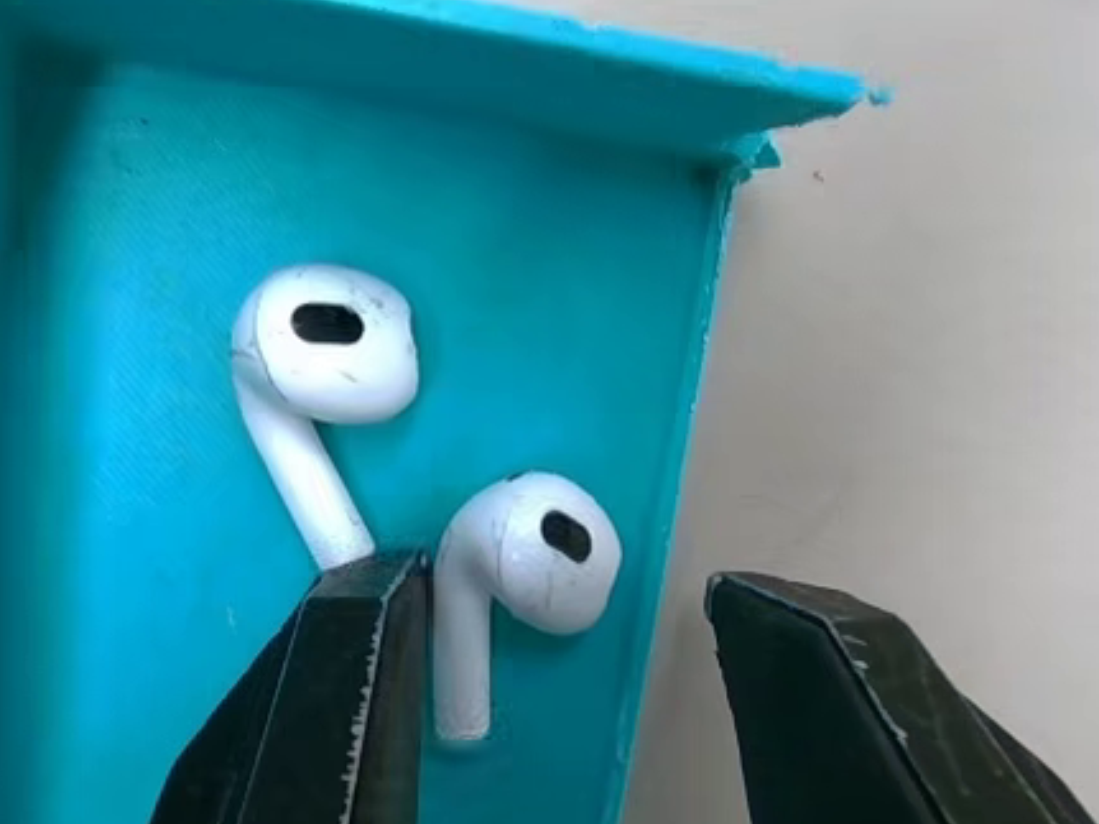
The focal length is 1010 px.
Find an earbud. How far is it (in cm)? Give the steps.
Location: (531, 542)
Endpoints: (433, 662), (592, 500)
Apparent span = √((592 - 433)² + (662 - 500)²) = 227 px
Physical span ≈ 2.4 cm
Depth = focal length · physical span / apparent span = 1010 · 2.4 / 227 = 10.7 cm
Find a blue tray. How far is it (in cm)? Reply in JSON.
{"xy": [80, 128], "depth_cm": 9.8}
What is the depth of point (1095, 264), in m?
0.113
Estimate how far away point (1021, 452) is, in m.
0.116
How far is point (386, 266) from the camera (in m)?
0.103
